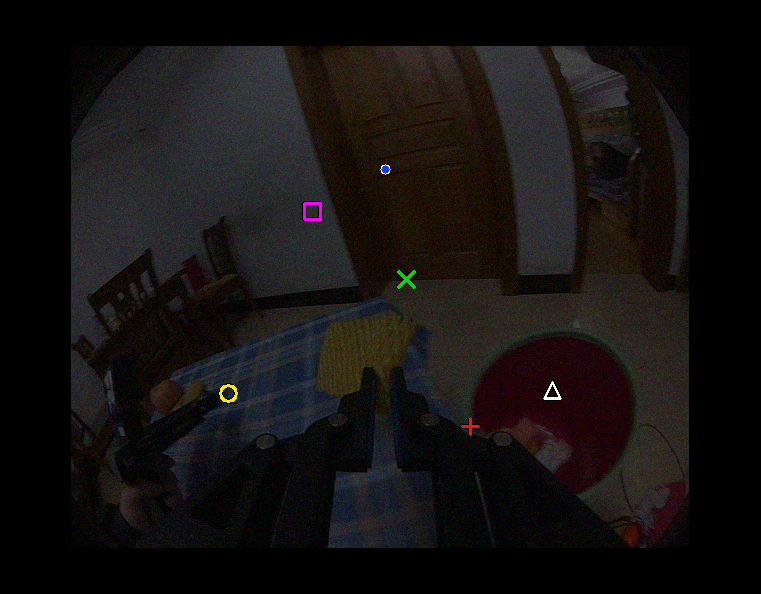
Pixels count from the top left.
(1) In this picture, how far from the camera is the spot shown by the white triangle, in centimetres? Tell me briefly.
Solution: Roughly 31.3 cm from the viewpoint.
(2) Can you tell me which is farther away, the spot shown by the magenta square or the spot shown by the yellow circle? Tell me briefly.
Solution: The spot shown by the magenta square, it's more distant.
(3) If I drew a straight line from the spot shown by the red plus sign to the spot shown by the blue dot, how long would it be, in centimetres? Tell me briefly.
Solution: roughly 145.0 cm
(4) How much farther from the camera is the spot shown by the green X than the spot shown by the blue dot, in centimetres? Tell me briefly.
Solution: That's about 41.2 cm.
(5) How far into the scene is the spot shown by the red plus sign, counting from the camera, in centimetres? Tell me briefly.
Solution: I'd estimate 21.6 cm.
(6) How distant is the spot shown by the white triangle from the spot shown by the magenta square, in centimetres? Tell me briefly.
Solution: roughly 143.5 cm
